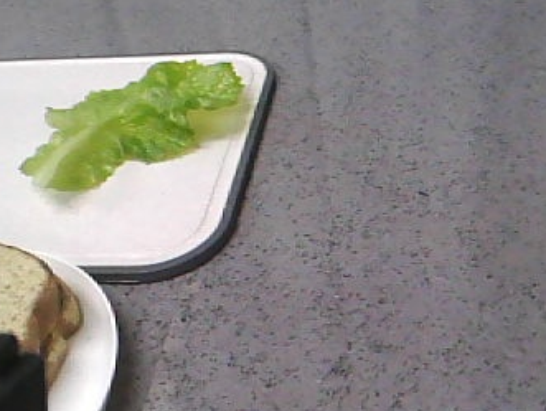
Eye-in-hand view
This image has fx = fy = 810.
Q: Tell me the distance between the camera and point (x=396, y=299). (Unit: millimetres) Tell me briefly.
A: 392 millimeters from the camera.
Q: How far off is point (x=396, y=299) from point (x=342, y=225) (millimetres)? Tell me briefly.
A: About 63 millimeters, straight-line.
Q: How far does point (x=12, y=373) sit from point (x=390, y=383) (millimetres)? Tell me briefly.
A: About 265 millimeters apart.
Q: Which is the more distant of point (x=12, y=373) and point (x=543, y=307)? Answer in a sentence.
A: I'd go with point (x=543, y=307).
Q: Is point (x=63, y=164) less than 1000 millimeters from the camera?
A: yes
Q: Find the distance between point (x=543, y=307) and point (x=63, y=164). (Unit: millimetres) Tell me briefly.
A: Around 276 millimeters.
